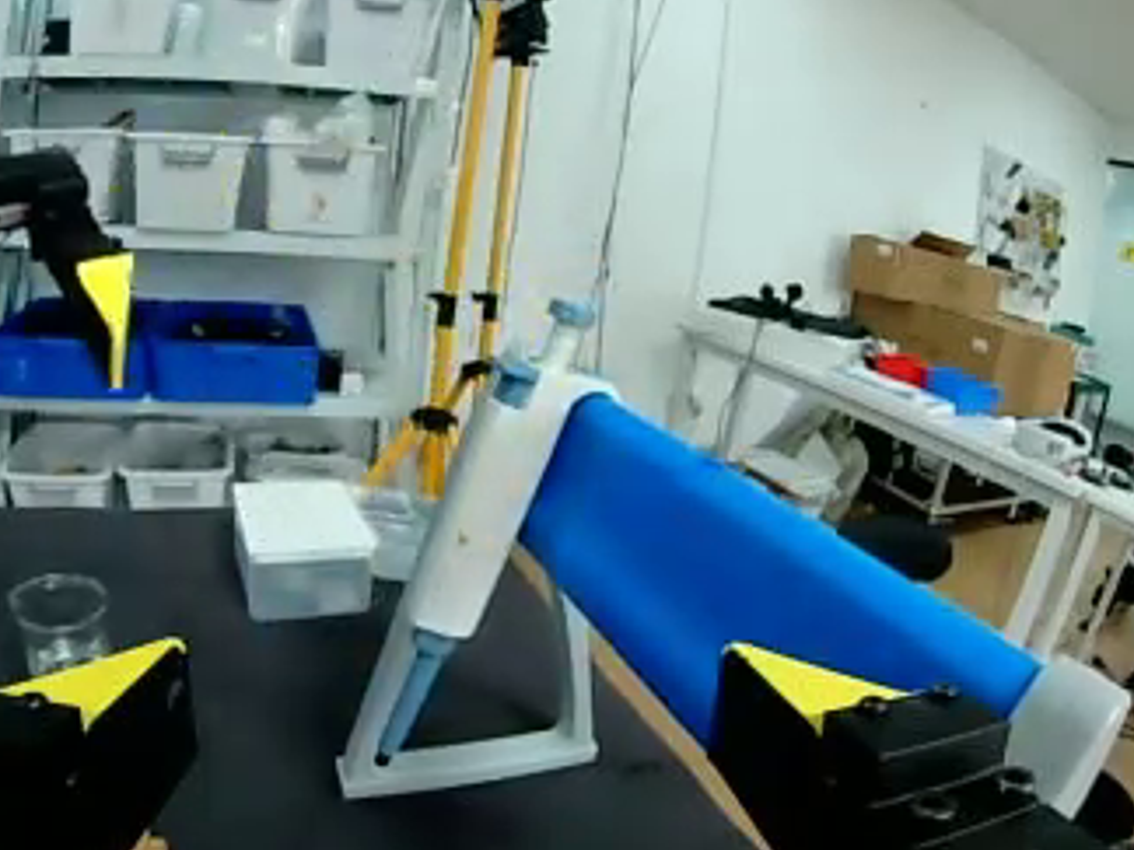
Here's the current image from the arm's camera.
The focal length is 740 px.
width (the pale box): 0.112m.
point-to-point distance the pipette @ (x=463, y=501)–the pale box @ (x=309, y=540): 0.319m.
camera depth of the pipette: 0.286m.
